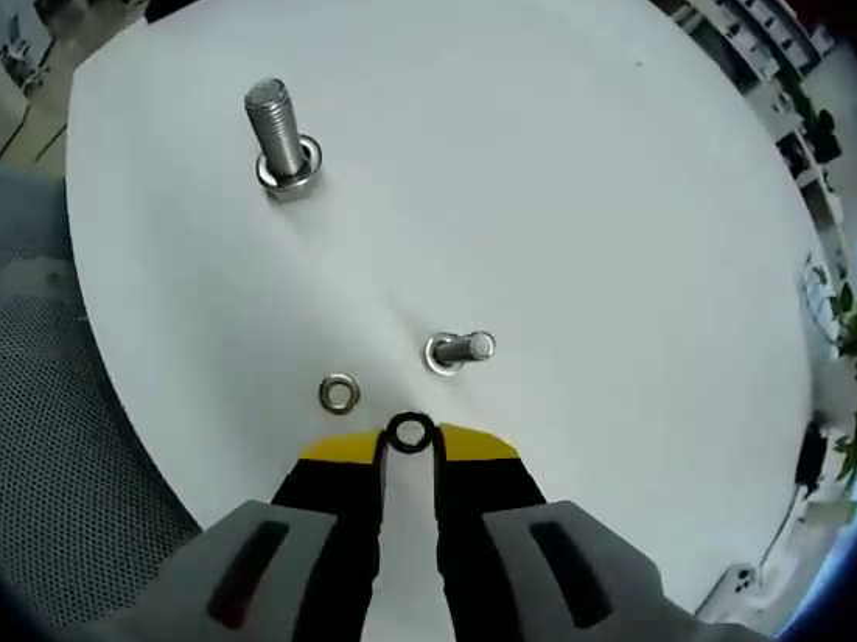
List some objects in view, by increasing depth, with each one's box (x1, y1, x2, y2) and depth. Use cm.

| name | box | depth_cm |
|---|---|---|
| silver metal bolt | [425, 331, 496, 376] | 13.7 |
| silver metal bolt | [244, 78, 322, 199] | 14.7 |
| small metal nut | [319, 373, 361, 415] | 15.1 |
| small metal nut | [257, 135, 322, 202] | 16.2 |

